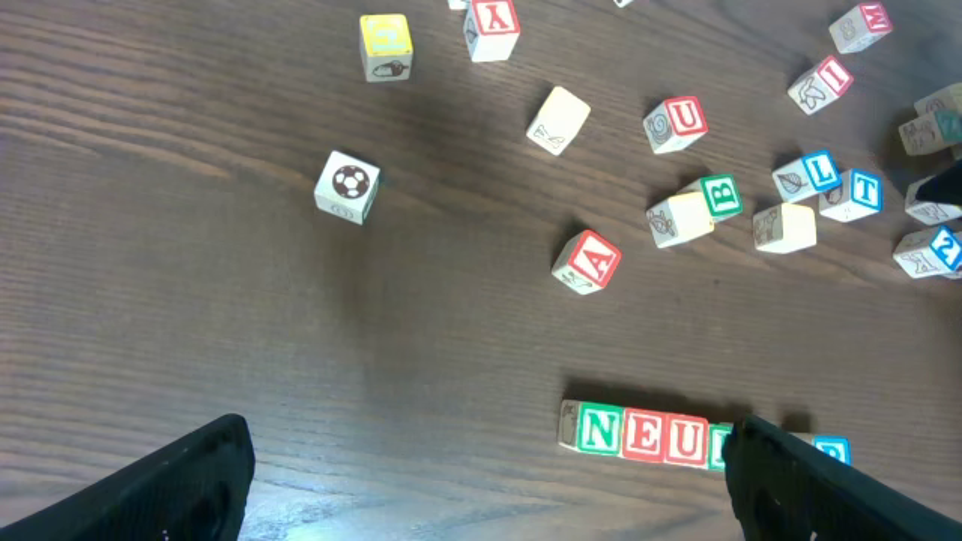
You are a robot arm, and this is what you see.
forward fingertip travel left to the J-marked block at column 346, row 190: 0.208 m.
L/R offset from the gripper to the J-marked block at column 346, row 190: 0.081 m left.
